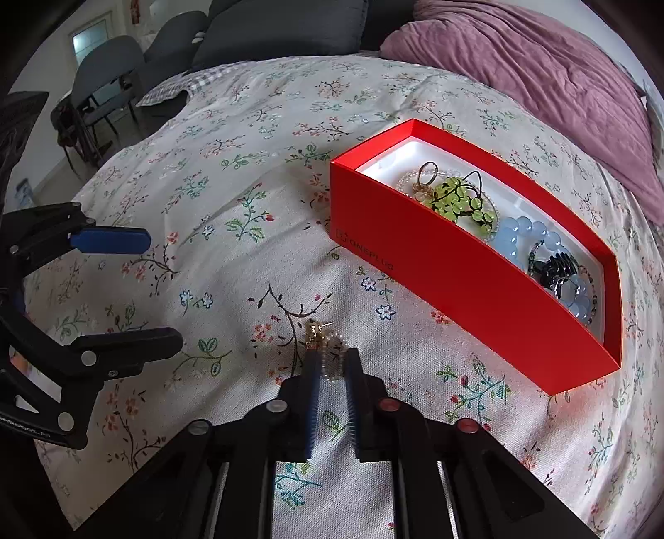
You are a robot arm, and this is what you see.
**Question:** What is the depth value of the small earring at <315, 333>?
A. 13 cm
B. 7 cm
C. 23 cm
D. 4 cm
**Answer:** A

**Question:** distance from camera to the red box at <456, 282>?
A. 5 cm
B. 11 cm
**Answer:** B

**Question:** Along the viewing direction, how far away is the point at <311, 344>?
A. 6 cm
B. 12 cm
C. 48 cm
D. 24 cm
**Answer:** B

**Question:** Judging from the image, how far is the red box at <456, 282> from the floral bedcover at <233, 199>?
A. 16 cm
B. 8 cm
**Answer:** A

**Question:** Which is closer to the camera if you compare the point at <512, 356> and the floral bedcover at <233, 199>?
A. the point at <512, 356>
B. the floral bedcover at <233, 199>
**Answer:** A

